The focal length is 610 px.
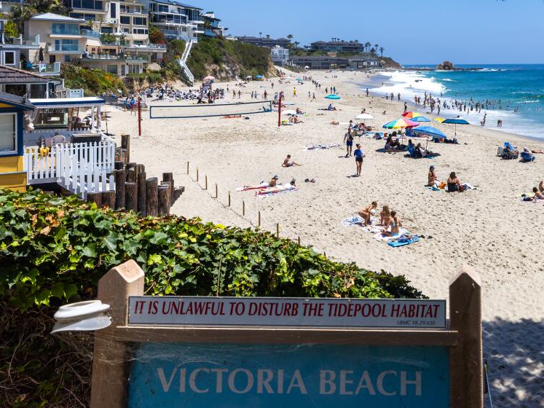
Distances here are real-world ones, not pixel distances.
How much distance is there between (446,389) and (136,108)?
1812 inches

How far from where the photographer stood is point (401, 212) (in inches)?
704

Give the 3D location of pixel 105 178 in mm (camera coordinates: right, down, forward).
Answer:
(-3517, -548, 12983)

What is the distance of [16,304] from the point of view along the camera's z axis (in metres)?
5.01

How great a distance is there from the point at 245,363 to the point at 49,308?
214 cm

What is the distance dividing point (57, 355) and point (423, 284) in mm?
9033

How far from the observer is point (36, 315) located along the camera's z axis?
5.13 metres

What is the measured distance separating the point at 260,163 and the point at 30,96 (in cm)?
937

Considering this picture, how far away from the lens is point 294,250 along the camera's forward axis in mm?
6009

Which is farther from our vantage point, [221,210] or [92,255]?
[221,210]

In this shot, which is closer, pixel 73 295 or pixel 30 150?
pixel 73 295

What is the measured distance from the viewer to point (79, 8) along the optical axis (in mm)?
77374

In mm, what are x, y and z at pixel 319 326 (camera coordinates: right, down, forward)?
(301, 776, 3879)

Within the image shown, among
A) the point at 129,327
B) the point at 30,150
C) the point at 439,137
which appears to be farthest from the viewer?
the point at 439,137

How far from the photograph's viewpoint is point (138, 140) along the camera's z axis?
31.6 meters

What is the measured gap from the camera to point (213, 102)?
5773cm

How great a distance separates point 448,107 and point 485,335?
199 ft

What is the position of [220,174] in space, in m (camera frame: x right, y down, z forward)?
(-1.94, -1.11, 22.96)

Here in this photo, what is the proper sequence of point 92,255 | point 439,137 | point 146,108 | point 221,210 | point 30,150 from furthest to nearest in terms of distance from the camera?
1. point 146,108
2. point 439,137
3. point 221,210
4. point 30,150
5. point 92,255

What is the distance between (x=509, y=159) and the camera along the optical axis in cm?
2701

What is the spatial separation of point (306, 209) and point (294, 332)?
1430 centimetres

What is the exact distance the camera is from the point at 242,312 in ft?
12.7

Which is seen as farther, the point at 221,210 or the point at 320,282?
the point at 221,210
